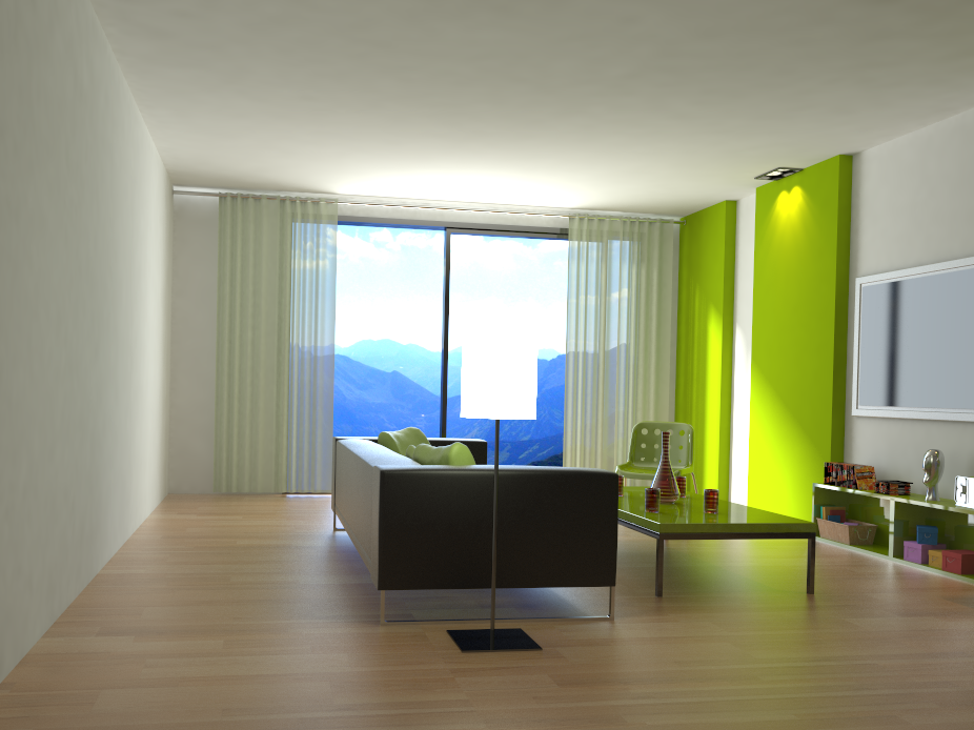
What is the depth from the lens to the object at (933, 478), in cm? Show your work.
Edge pixels: (935, 449), (930, 501)
Physical size parallel to the image plane ≈ 30.7 cm
Size in pixels = sqrt((935 - 930)^2 + (501 - 449)^2) = 52 px
Focal length ≈ 930 px
Depth = focal length * physical size / size in pixels = 930 * 30.7 / 52 = 549.1 cm
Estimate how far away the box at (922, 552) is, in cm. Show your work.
Edge pixels: (903, 543), (945, 547)
Physical size parallel to the image plane ≈ 24.6 cm
Size in pixels = sqrt((945 - 903)^2 + (547 - 543)^2) = 42 px
Depth = focal length * physical size / size in pixels = 930 * 24.6 / 42 = 544.7 cm
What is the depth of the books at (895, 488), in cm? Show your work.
Edge pixels: (874, 487), (910, 489)
Physical size parallel to the image plane ≈ 22.3 cm
Size in pixels = sqrt((910 - 874)^2 + (489 - 487)^2) = 36 px
Depth = focal length * physical size / size in pixels = 930 * 22.3 / 36 = 576.1 cm
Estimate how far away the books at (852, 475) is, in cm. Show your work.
Edge pixels: (824, 473), (875, 479)
Physical size parallel to the image plane ≈ 33.9 cm
Size in pixels = sqrt((875 - 824)^2 + (479 - 473)^2) = 51 px
Depth = focal length * physical size / size in pixels = 930 * 33.9 / 51 = 618.2 cm
